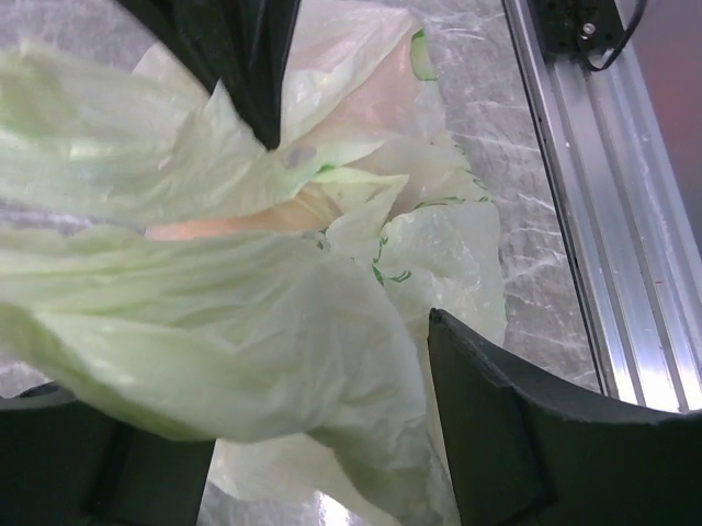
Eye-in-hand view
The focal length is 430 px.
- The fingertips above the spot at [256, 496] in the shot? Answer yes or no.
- Yes.
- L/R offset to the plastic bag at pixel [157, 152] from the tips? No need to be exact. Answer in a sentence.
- That's 63 millimetres to the left.
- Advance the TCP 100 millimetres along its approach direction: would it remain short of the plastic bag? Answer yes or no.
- No
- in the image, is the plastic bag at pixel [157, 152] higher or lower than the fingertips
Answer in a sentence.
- The plastic bag at pixel [157, 152] is higher in the image.
